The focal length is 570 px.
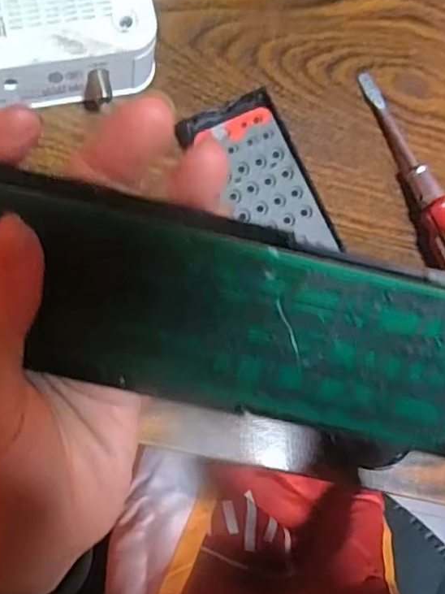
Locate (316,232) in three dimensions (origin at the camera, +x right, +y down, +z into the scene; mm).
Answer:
(45, -28, 299)

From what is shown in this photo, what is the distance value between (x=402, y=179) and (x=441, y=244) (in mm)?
43

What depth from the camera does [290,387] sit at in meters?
0.146

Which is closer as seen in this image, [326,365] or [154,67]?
[326,365]

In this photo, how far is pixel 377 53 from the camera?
335mm

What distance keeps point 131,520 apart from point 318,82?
0.251 metres

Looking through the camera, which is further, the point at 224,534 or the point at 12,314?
the point at 224,534

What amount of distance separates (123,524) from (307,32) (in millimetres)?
276

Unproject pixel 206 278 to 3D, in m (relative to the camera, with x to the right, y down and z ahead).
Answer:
(-0.004, -0.003, 0.142)

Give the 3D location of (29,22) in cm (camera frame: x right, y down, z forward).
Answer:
(-8.5, -11.5, 26.5)

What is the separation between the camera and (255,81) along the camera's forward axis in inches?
12.45

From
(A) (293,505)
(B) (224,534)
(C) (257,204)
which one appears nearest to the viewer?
(C) (257,204)

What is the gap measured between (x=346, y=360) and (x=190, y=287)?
43mm

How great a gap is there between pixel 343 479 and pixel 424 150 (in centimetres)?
18.0

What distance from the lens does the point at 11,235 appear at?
13.3cm

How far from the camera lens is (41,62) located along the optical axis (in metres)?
0.264

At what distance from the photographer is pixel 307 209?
0.987ft

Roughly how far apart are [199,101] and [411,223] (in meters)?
0.126

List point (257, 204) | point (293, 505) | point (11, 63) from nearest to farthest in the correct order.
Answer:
1. point (11, 63)
2. point (257, 204)
3. point (293, 505)

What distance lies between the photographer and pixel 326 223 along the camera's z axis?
30.0cm

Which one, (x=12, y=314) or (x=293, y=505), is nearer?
(x=12, y=314)

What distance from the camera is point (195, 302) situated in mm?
143

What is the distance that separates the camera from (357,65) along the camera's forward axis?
33.1 centimetres
